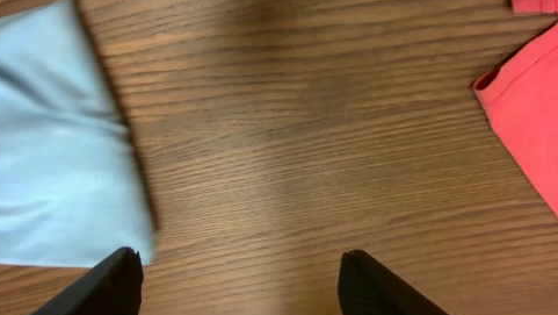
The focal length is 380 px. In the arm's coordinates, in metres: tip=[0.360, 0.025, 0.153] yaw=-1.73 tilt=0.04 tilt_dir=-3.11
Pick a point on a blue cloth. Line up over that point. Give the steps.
Blue cloth: pixel (6, 185)
Where the gripper would land: (238, 70)
Error right in the image ≈ -0.164 m
Error up in the image ≈ -0.079 m
Image right, in the arm's axes = (cos(yaw), sin(yaw)) = (cos(-1.73), sin(-1.73)) = (-0.159, -0.987)
Image up, in the arm's axes = (-sin(yaw), cos(yaw)) = (0.987, -0.159)
Move = error right × image right + error up × image up = -0.164 × (-0.159, -0.987) + (-0.079) × (0.987, -0.159) = (-0.052, 0.174) m
Goal = tip + move = (0.360, 0.025) + (-0.052, 0.174) = (0.308, 0.199) m
Length of the move = √((-0.052)² + 0.174²) = 0.182 m
Already lined up (within 0.02 m)? 0.182 ≥ 0.02, so no
